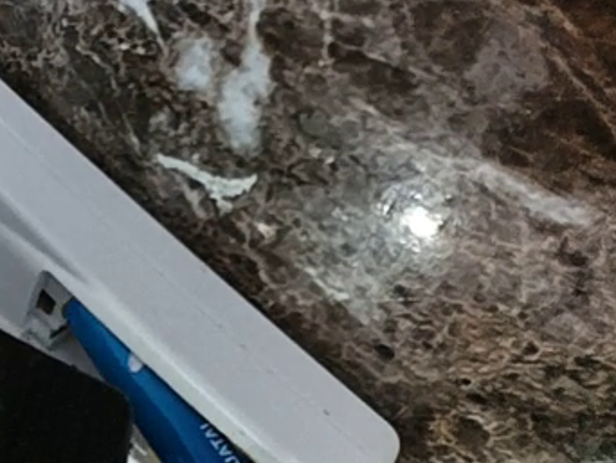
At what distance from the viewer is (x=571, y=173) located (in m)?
0.070

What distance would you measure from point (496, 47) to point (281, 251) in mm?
44

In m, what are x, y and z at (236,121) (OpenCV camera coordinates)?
(-0.010, -0.016, 0.088)

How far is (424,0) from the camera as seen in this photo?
7.0cm

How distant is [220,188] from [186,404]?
0.109 feet

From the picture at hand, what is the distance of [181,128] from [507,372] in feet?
0.199

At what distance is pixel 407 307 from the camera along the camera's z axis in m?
0.088

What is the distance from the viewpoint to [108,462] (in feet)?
0.214

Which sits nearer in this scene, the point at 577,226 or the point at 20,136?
the point at 577,226

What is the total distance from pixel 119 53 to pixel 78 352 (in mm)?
50

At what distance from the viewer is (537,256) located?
0.076m

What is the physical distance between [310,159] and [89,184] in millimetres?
36

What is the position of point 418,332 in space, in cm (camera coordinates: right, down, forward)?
(1.6, 1.5, 8.8)

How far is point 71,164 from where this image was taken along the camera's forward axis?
94 mm

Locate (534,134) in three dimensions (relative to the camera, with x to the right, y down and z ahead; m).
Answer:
(0.027, -0.011, 0.070)

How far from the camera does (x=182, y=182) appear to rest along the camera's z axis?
97 millimetres

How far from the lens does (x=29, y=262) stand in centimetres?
8.7

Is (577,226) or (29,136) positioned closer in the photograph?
(577,226)

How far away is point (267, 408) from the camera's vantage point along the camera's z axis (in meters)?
0.085

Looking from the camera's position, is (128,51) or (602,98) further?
(128,51)
